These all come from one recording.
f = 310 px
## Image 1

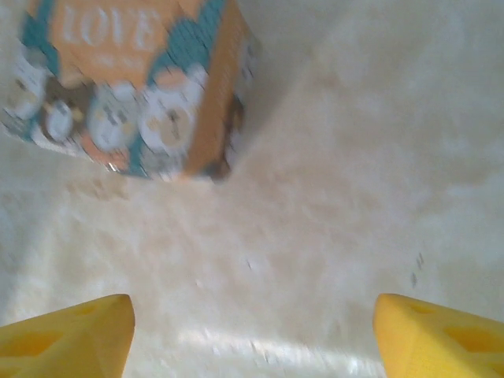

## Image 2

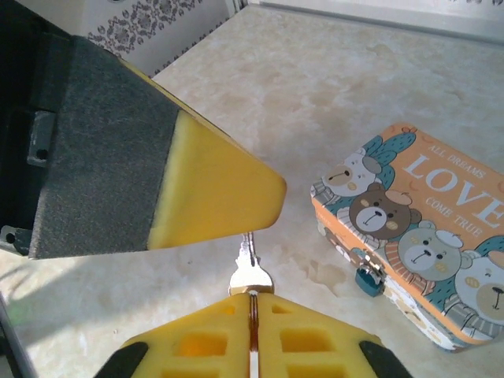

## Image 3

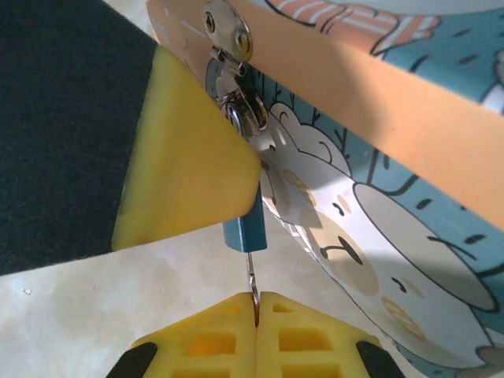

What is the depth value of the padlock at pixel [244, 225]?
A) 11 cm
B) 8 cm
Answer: B)
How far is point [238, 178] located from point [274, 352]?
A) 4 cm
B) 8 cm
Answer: A)
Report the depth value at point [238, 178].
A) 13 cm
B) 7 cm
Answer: B)
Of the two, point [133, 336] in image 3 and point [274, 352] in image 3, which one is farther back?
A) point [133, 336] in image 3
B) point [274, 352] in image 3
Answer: A)
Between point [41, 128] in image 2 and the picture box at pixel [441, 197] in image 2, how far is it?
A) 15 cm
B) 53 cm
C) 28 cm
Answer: C)
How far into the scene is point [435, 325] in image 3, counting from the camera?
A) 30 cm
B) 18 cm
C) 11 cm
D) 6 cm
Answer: D)
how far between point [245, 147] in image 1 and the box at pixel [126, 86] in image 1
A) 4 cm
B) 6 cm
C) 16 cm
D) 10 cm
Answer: D)
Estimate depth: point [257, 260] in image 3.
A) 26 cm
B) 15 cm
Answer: B)
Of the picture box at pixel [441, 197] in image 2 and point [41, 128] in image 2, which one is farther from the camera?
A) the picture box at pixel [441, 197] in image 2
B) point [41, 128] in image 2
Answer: A)
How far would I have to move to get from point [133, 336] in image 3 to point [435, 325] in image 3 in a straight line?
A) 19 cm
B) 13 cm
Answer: B)
